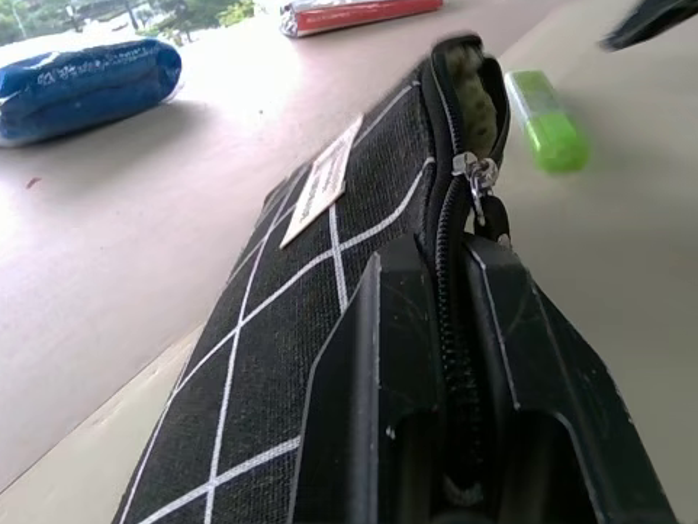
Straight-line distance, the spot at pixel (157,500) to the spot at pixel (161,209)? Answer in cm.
roughly 20.8 centimeters
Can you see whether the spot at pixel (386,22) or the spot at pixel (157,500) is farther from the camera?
Farther: the spot at pixel (386,22)
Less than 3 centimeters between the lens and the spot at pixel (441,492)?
No.
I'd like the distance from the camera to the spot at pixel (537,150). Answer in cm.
Its depth is about 26.1 centimeters.
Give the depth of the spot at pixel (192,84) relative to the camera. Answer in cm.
The depth is 50.8 centimeters.
